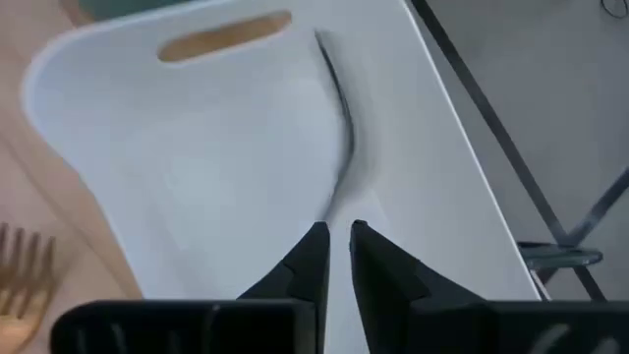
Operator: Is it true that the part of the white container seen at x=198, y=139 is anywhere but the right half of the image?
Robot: Yes
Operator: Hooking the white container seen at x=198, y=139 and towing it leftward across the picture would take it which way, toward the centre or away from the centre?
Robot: Away from the centre
